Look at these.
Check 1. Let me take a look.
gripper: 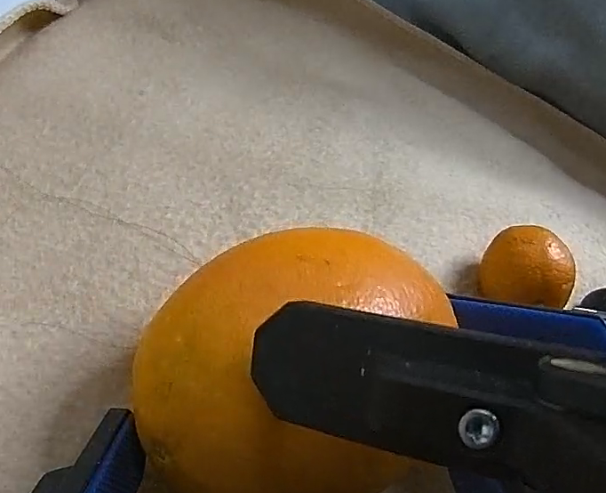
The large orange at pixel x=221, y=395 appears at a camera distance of 3.6 in.
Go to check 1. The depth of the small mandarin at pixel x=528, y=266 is 7.0 in.
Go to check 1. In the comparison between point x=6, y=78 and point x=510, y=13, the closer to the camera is point x=6, y=78.
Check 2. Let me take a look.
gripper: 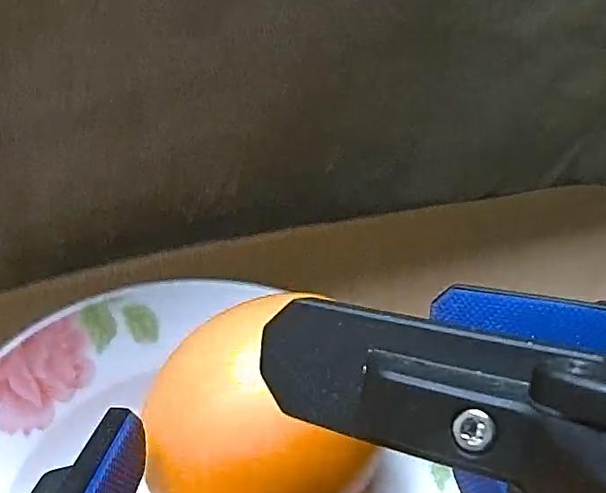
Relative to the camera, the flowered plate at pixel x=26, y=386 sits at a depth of 5.9 in.
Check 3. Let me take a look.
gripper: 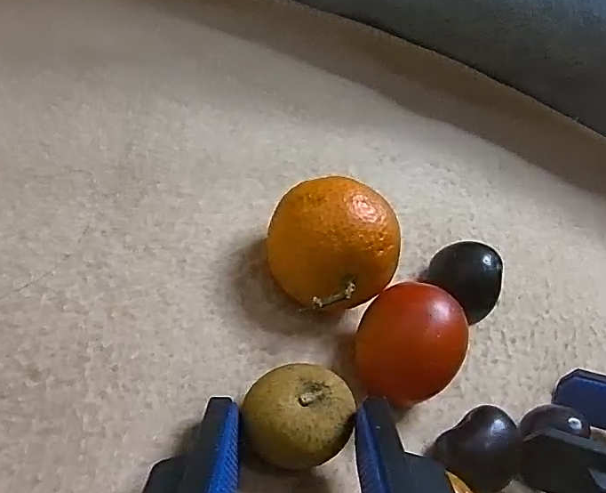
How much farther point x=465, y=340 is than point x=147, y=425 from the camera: 1.0 in.
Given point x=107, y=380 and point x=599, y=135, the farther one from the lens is point x=599, y=135.
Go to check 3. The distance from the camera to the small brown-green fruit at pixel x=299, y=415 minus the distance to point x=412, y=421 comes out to -1.2 in.
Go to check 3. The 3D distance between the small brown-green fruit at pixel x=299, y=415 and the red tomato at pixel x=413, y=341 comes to 1.4 in.
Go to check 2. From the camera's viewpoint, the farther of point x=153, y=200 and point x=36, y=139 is point x=153, y=200.
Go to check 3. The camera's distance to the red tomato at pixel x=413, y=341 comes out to 5.2 in.
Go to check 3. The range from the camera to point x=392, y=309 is 5.4 in.
